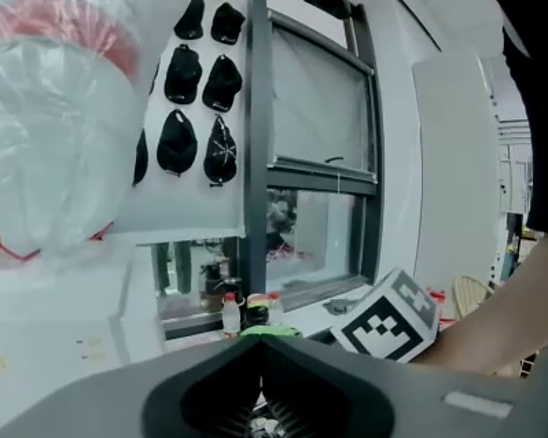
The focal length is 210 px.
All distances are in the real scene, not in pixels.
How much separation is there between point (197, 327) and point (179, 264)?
28.5 centimetres

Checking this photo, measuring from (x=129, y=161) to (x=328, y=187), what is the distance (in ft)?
3.147

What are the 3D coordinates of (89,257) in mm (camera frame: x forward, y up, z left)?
(186, -42, 213)

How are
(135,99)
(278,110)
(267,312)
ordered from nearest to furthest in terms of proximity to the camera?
(135,99) → (267,312) → (278,110)

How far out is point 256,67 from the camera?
2.533ft

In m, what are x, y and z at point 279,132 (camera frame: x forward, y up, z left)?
(0.894, 0.387, -0.028)

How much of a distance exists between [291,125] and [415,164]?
2.556 ft

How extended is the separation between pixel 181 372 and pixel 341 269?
1385mm

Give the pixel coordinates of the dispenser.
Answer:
(25,323)

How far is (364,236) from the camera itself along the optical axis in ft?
4.412

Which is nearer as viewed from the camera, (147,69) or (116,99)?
(116,99)

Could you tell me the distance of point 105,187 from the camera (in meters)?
0.172

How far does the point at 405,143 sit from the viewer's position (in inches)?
45.16

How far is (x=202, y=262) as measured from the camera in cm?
89.6

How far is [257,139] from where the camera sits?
79.3cm

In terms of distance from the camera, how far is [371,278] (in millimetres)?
1293

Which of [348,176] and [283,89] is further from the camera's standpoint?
[348,176]

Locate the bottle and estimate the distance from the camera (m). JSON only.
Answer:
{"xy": [231, 317], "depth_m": 0.671}

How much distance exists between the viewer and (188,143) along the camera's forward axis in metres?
0.698
